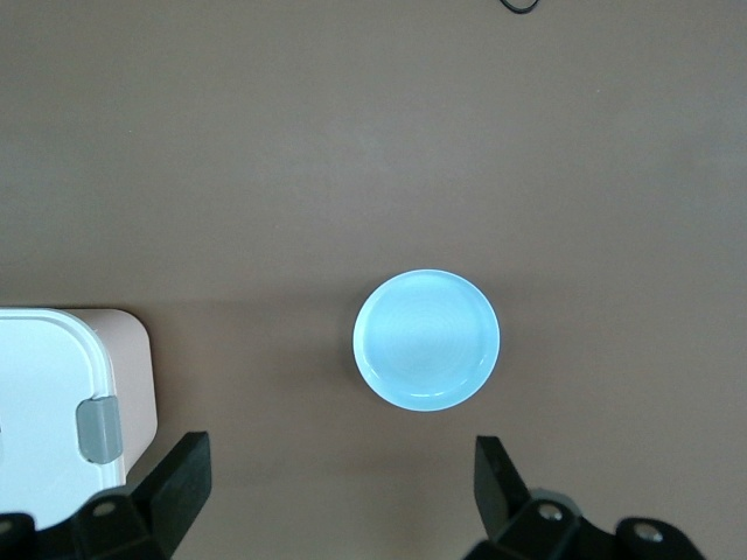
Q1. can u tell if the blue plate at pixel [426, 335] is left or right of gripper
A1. Right.

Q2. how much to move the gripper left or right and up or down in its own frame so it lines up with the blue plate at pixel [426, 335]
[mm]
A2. 80 millimeters right; 59 millimeters down.

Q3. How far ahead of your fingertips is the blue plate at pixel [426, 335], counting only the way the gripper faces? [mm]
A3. 421 millimeters.

